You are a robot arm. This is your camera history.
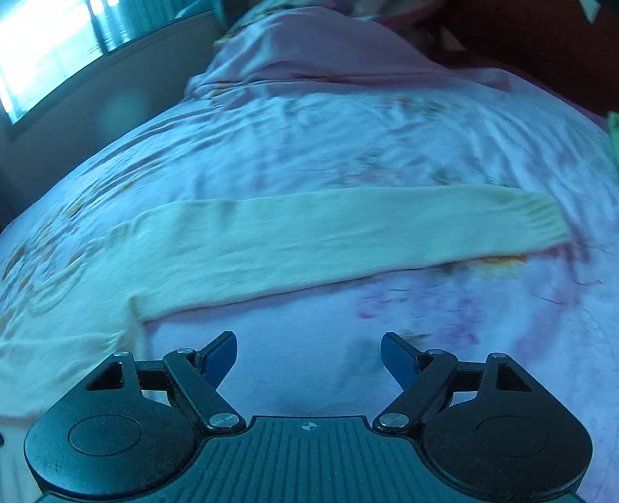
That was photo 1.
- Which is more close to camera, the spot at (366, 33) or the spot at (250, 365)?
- The nearer one is the spot at (250, 365).
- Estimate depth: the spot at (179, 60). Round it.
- Maybe 128 cm.
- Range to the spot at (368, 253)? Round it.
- Estimated at 22 cm.
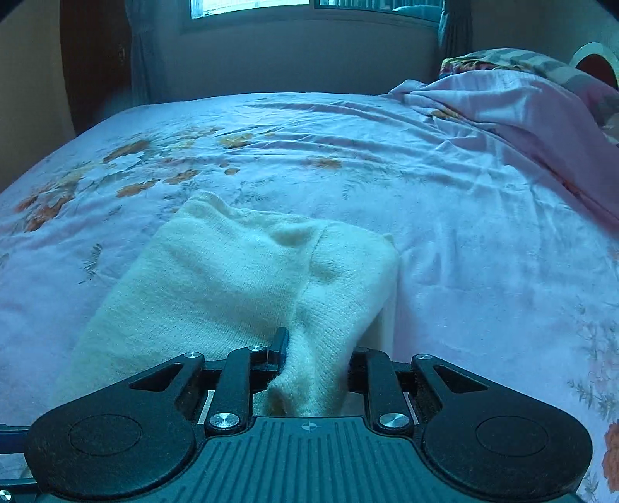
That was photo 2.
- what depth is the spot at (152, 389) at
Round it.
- It's roughly 7 cm from the lens.
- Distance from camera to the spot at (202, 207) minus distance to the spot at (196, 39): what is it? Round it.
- Estimated -108 cm.
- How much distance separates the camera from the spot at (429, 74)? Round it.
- Roughly 131 cm from the viewpoint.
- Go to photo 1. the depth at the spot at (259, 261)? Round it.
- 23 cm, roughly.
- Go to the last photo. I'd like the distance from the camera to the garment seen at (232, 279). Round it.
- That's 16 cm.
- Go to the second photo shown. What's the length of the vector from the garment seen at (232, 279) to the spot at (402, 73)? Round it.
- Just about 173 cm.
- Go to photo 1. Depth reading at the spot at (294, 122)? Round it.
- Its depth is about 41 cm.
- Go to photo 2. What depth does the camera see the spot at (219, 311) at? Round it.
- Approximately 15 cm.
